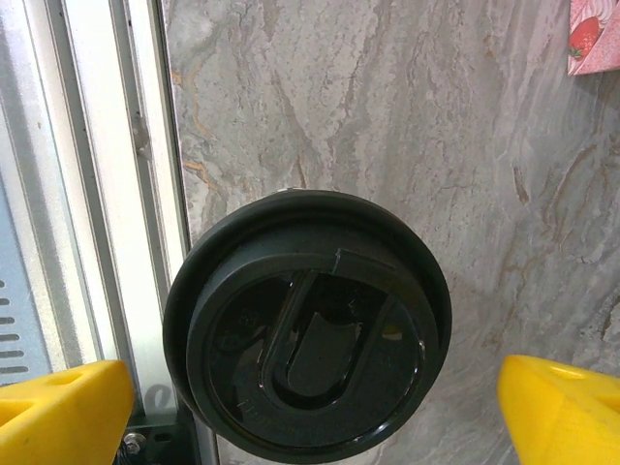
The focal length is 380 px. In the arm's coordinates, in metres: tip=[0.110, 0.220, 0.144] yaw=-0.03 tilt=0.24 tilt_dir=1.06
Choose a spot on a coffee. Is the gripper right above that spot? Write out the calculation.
Coffee: pixel (308, 325)
Where the gripper would land: (310, 354)
Gap right in the image ≈ 0.000 m
Gap up in the image ≈ 0.008 m
Image right, in the arm's axes = (cos(yaw), sin(yaw)) = (cos(-0.03), sin(-0.03)) = (1.000, -0.030)
Image up, in the arm's axes = (-sin(yaw), cos(yaw)) = (0.030, 1.000)
Move = gap right × image right + gap up × image up = 0.000 × (1.000, -0.030) + 0.008 × (0.030, 1.000) = (0.000, 0.008) m
Target = tip + move = (0.110, 0.220) + (0.000, 0.008) = (0.110, 0.228) m
Length of the move = √(0.000² + 0.008²) = 0.008 m
Lined up (within 0.02 m)? 0.008 < 0.02, so yes
